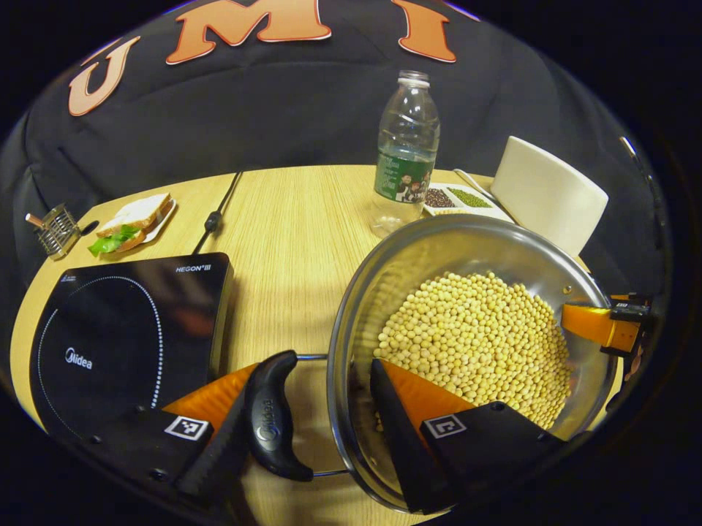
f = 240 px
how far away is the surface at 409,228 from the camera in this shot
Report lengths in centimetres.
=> 16.6 centimetres.
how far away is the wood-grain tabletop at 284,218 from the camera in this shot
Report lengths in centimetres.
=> 29.3 centimetres.
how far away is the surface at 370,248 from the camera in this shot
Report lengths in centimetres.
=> 26.6 centimetres.
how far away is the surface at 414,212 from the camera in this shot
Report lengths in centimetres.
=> 25.0 centimetres.
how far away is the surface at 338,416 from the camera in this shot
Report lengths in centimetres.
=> 8.2 centimetres.
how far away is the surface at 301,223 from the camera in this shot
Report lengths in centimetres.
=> 28.9 centimetres.
